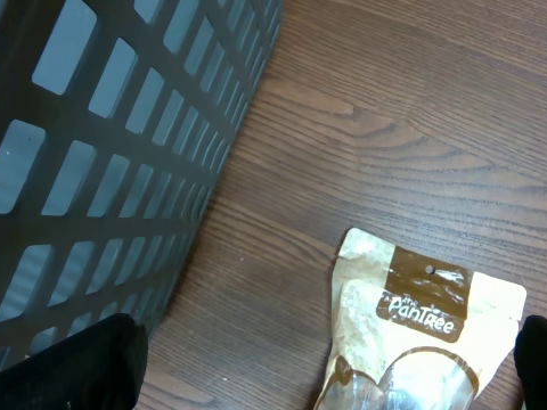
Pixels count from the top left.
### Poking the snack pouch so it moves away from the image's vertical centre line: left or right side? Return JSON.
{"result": "left"}

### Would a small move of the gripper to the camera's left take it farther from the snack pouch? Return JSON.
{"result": "yes"}

